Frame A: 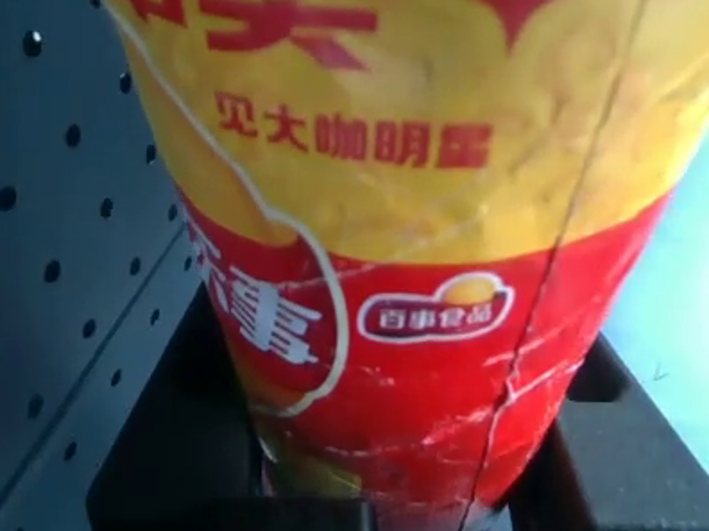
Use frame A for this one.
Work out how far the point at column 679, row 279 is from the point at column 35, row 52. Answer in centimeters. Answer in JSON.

{"answer_cm": 26.2}

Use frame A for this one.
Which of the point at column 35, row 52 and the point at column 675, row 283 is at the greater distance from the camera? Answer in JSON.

{"answer": "point at column 675, row 283"}

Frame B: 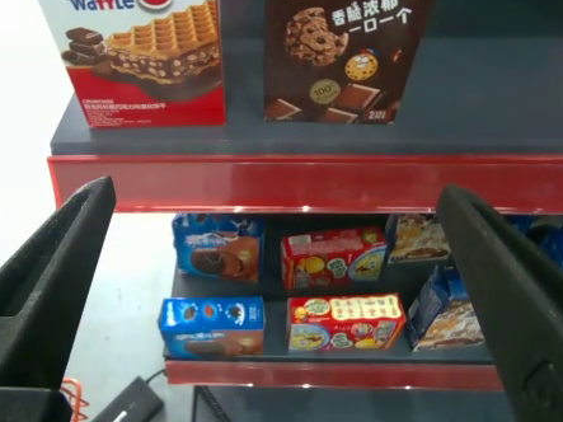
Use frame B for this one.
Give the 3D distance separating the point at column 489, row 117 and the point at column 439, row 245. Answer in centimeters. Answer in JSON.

{"answer_cm": 40.8}

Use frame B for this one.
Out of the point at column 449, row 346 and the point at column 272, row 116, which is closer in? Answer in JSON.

{"answer": "point at column 272, row 116"}

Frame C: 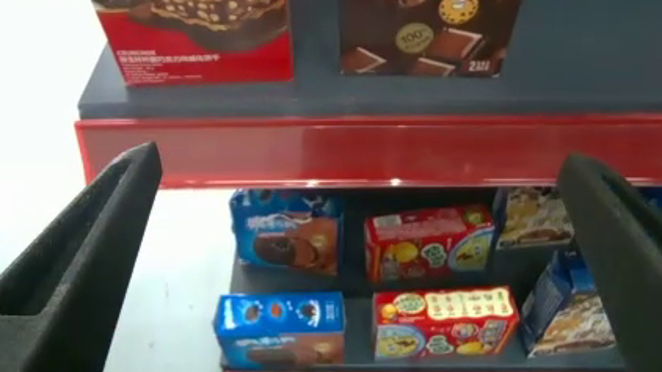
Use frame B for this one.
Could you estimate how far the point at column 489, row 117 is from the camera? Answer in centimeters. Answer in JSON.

{"answer_cm": 31.1}

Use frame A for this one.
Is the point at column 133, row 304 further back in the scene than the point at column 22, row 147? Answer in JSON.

{"answer": true}

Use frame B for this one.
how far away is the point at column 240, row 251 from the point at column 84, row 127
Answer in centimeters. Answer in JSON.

{"answer_cm": 38.2}

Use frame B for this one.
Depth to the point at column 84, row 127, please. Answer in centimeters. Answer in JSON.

{"answer_cm": 29.7}

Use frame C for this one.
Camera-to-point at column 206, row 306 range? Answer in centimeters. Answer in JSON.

{"answer_cm": 128.9}

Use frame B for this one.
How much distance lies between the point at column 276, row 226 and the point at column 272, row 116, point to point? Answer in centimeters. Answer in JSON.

{"answer_cm": 39.9}

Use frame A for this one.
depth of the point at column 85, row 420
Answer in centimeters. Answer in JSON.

{"answer_cm": 16.7}

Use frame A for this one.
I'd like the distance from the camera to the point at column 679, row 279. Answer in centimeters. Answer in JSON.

{"answer_cm": 26.4}

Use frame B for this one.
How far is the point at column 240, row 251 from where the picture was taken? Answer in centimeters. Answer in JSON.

{"answer_cm": 64.8}

